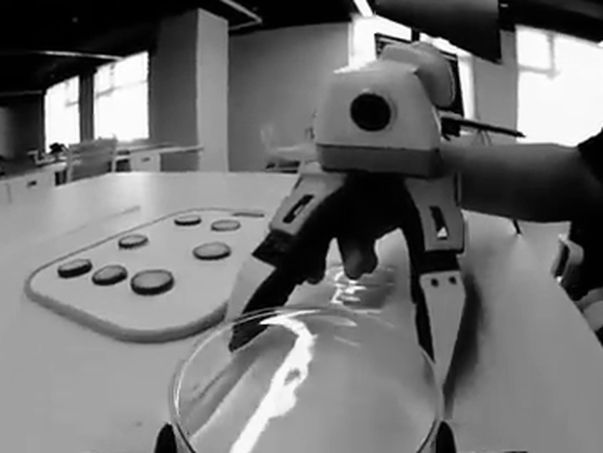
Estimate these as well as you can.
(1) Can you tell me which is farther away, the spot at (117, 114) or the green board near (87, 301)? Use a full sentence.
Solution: Out of the spot at (117, 114) and the green board near (87, 301), the one further from the camera is the spot at (117, 114).
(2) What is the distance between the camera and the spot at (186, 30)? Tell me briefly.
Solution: The depth of the spot at (186, 30) is 390 cm.
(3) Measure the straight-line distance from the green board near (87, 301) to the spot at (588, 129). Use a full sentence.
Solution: The estimated distance from the spot at (588, 129) to the green board near (87, 301) is 550 cm.
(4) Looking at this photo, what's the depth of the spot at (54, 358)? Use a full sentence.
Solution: The spot at (54, 358) lies at roughly 15 cm from the camera.
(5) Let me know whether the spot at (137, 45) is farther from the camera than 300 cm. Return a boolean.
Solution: true
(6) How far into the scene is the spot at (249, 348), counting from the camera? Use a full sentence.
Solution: The distance from the camera to the spot at (249, 348) is 15 cm.
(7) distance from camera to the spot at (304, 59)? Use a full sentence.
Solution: From the lens, the spot at (304, 59) is about 466 cm away.
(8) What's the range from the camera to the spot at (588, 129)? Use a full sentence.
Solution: The spot at (588, 129) has a depth from the camera of 356 cm.
